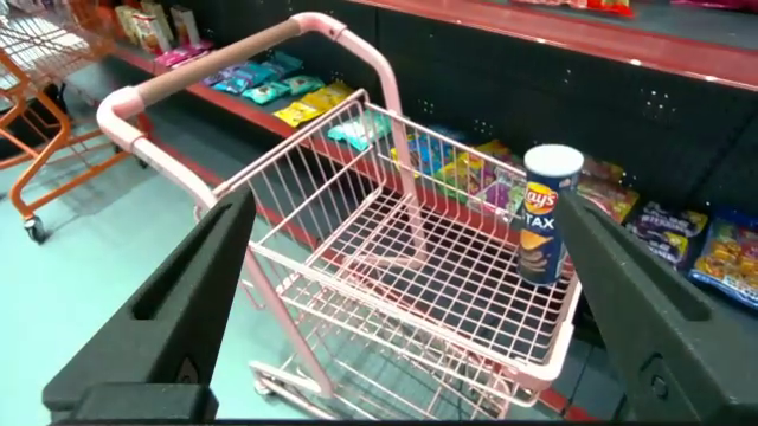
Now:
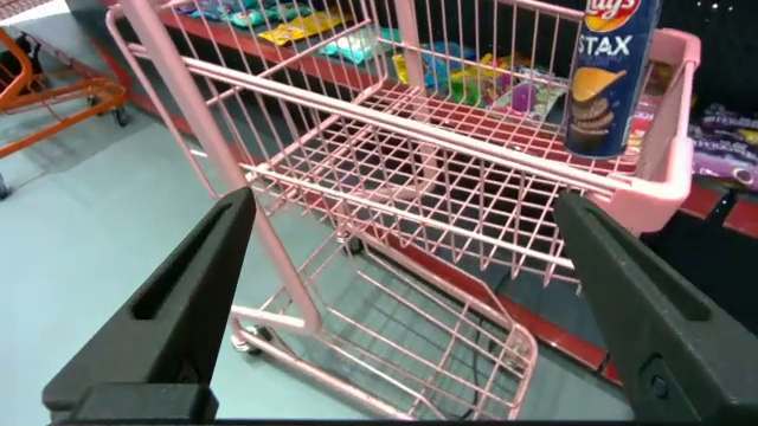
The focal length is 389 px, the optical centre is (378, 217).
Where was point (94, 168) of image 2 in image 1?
[120, 211]
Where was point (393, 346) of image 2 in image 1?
[387, 392]
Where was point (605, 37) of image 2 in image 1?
[537, 217]
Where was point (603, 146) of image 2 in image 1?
[542, 278]
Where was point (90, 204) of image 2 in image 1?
[119, 247]
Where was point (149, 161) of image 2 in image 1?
[171, 205]
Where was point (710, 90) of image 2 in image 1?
[651, 188]
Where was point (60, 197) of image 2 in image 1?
[92, 239]
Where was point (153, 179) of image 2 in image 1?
[175, 223]
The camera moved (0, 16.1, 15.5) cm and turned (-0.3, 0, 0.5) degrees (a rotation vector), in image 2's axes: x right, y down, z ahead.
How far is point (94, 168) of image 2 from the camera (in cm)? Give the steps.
Match in image 1: (120, 211)
Lens distortion: small
With the camera's turn undone = (120, 211) rotated by (0.3, 0, -0.5) degrees = (120, 211)
Shift in y = 211 - 168 = 43 px
Pixels from centre = 211 - 217 = -6 px
Depth = (focal length * move down - pixels from centre * move ahead) / shift = (389 * 16.1 - (-6) * 15.5) / 43 = (6262.9 - (-93)) / 43 = 6355.9 / 43 = 147.8 cm
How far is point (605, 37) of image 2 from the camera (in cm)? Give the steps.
Match in image 1: (537, 217)
Lens distortion: small
With the camera's turn undone = (537, 217) rotated by (0.3, 0, -0.5) degrees = (537, 214)
Shift in y = 214 - 37 = 177 px
Pixels from centre = 214 - 217 = -3 px
Depth = (focal length * move down - pixels from centre * move ahead) / shift = (389 * 16.1 - (-3) * 15.5) / 177 = (6262.9 - (-46.5)) / 177 = 6309.4 / 177 = 35.6 cm
